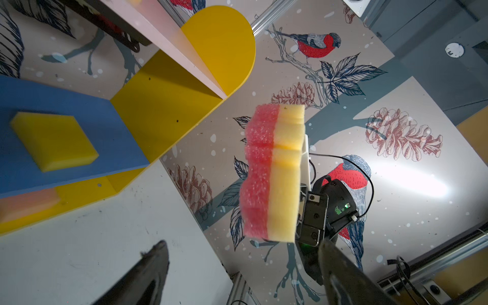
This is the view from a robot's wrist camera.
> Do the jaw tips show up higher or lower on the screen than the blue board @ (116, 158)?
Lower.
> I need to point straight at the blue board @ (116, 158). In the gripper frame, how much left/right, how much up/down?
Left by 272 millimeters; down by 97 millimeters.
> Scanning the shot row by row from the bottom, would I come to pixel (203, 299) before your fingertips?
Yes.
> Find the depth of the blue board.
373 millimeters.
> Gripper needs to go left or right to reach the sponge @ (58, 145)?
Left.
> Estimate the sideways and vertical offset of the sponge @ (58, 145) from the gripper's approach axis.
Left by 282 millimeters; down by 27 millimeters.
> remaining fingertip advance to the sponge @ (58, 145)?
181 millimeters.
